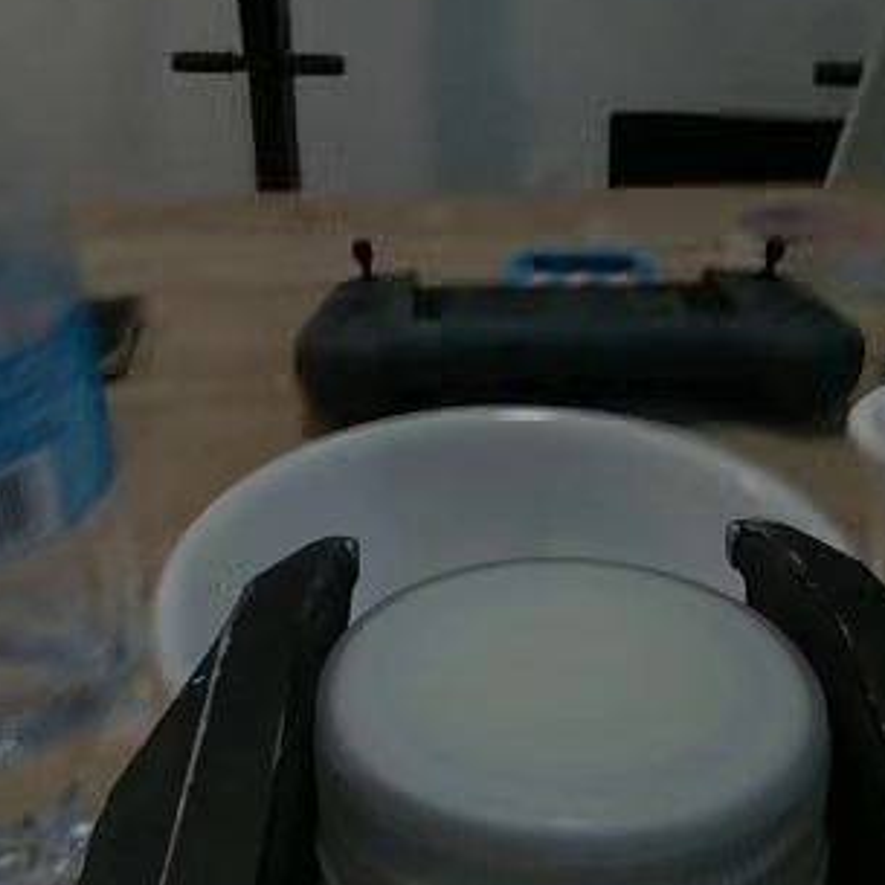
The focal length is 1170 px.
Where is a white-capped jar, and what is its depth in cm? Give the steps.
Location: (573, 781)
Endpoints: (320, 813), (825, 813)
Apparent size = 825 - 320 = 505 px
Physical size ≈ 3.2 cm
Depth = focal length * physical size / apparent size = 1170 * 3.2 / 505 = 7.4 cm
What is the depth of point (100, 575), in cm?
20.5
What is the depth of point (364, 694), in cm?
7.9
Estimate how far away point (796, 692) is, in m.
0.078
